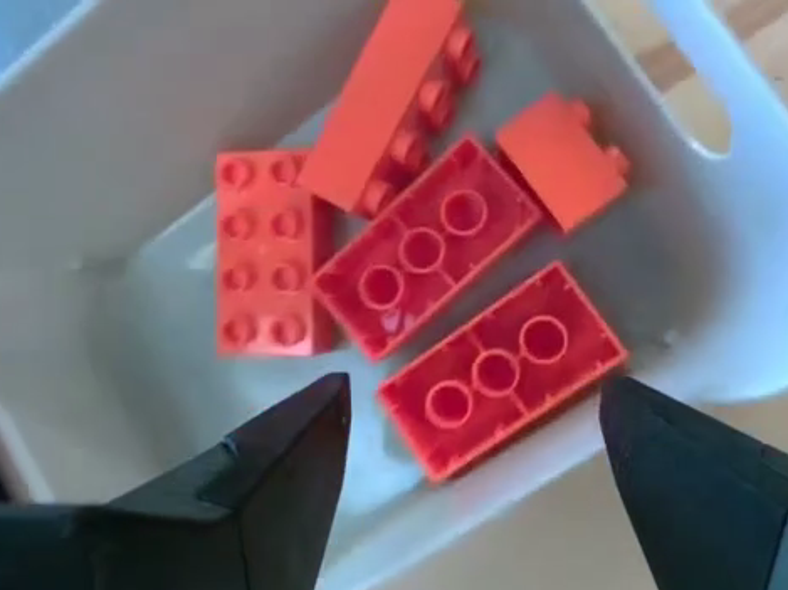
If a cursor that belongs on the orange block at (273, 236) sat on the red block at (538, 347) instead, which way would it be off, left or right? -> right
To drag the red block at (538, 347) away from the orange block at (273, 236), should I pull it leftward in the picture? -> no
